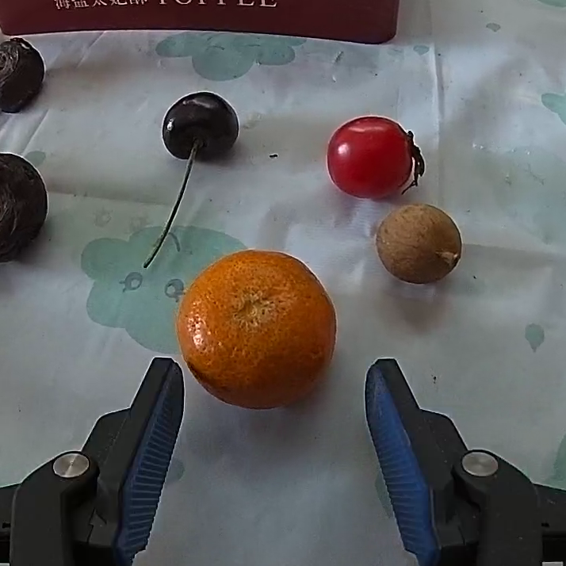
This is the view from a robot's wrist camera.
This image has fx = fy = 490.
Prompt: Does a band rising from the image's bottom edge touch the brown longan @ x=417, y=242 before it touches the dark cherry @ x=199, y=125?
(1) yes
(2) no
Response: 1

Prompt: If you crop this photo from the bottom edge upward, is the brown longan @ x=417, y=242 the last of the two to be cut away, compared with the dark cherry @ x=199, y=125?
(1) no
(2) yes
Response: 1

Prompt: Sweeping sideways from the photo's centre, which direction gets you to the edge without ever passing the red toffee tin @ x=197, y=6, right or left?
(1) left
(2) right
Response: 2

Prompt: Which vertical edge of the frame is not the closest one to the brown longan @ x=417, y=242, right or left?
(1) left
(2) right
Response: 1

Prompt: As the camera sees it, on which side, right or left, is the dark cherry @ x=199, y=125 free to be touched without a sideways swipe also catching the brown longan @ x=417, y=242?
(1) right
(2) left
Response: 2

